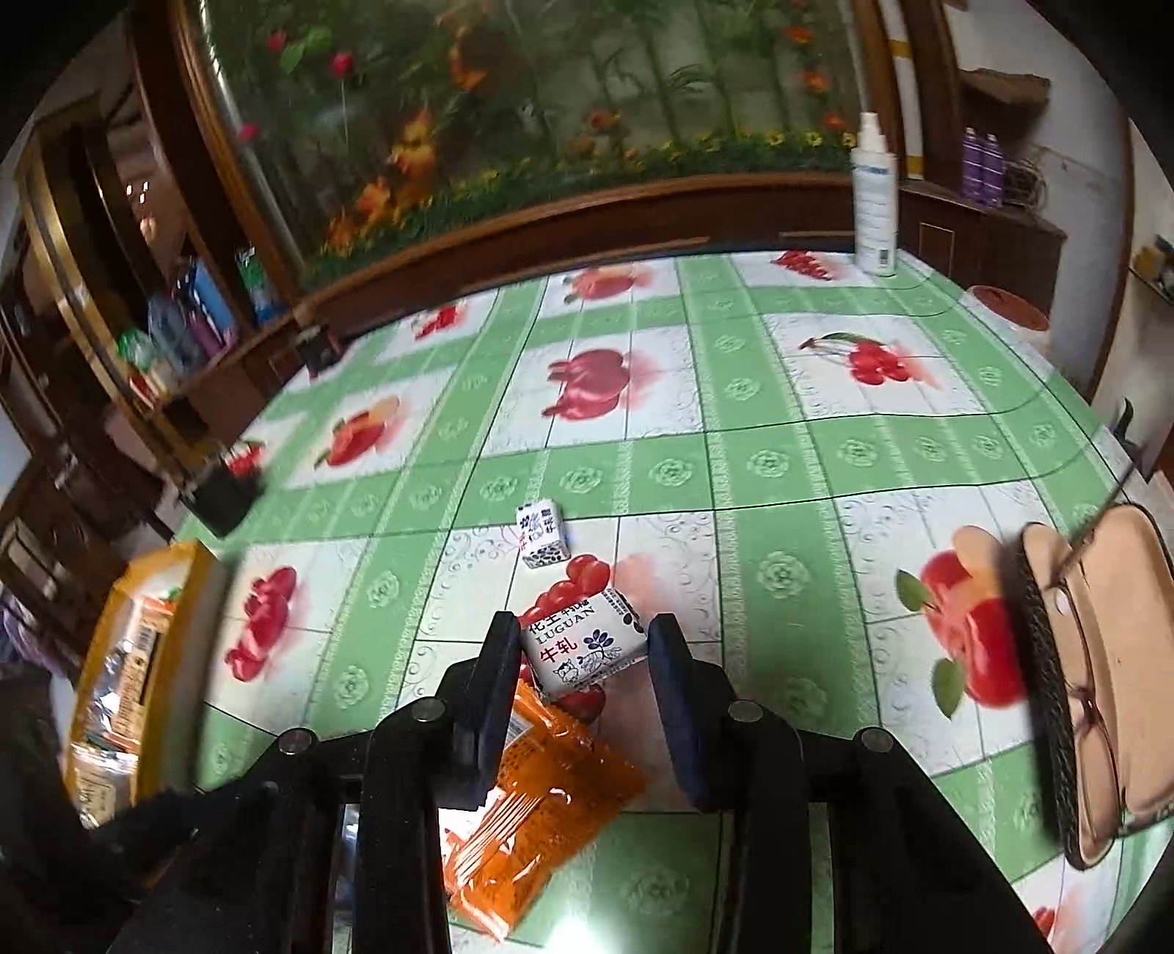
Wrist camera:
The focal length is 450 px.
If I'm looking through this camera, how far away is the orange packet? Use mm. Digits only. 133
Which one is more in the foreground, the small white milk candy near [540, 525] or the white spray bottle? small white milk candy
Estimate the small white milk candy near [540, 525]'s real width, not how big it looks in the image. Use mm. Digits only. 21
